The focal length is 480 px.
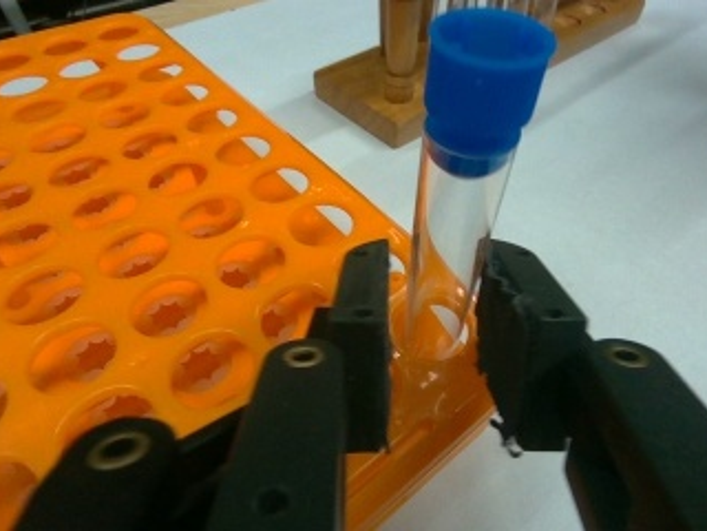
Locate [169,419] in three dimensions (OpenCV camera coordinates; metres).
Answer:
(-0.037, 0.031, 0.099)

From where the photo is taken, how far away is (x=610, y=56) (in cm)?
29.7

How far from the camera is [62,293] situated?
0.413ft

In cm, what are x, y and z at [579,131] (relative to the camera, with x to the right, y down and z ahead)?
(12.0, -7.1, 24.4)

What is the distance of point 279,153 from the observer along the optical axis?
0.159 metres

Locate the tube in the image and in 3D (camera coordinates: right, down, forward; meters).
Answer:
(465, 211), at (0.016, -0.008, 0.069)

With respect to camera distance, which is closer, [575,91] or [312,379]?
[312,379]

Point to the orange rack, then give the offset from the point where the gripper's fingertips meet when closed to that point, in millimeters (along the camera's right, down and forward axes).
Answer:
(131, 266), offset (-77, -7, 18)

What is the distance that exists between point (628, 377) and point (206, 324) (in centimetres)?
8.9

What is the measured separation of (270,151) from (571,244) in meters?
0.125

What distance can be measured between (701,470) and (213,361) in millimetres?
94

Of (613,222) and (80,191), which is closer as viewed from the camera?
(80,191)

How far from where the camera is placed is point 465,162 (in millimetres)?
62

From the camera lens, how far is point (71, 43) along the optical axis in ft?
0.716

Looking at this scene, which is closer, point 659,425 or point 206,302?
point 659,425

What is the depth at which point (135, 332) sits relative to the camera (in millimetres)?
115

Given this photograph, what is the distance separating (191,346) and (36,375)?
0.108 feet

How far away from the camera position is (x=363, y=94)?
245 mm

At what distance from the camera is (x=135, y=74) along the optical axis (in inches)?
7.75
